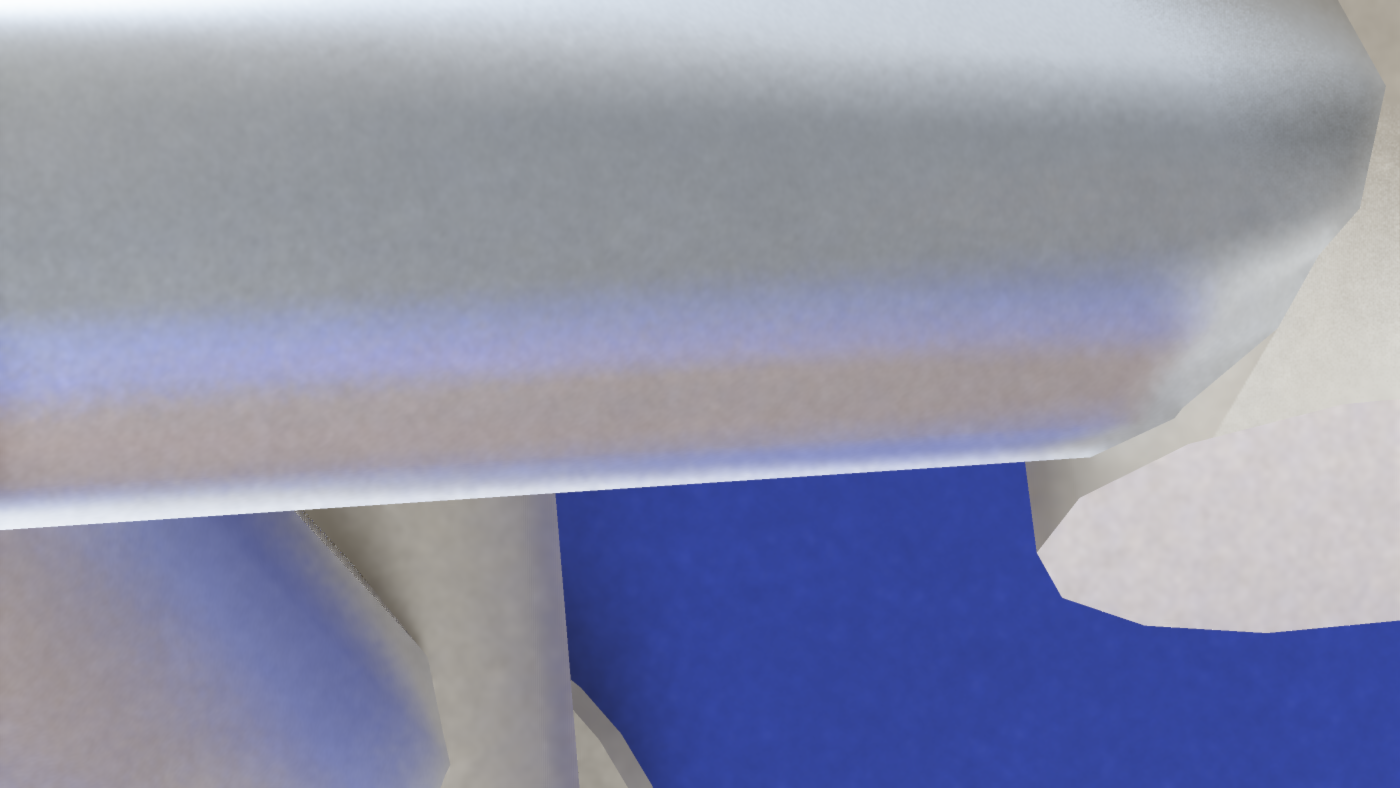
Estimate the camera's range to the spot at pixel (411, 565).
Depth: 54.7 cm.
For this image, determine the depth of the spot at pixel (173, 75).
It's about 36.9 cm away.
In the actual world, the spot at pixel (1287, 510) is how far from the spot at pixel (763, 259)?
It comes to 11.6 cm.
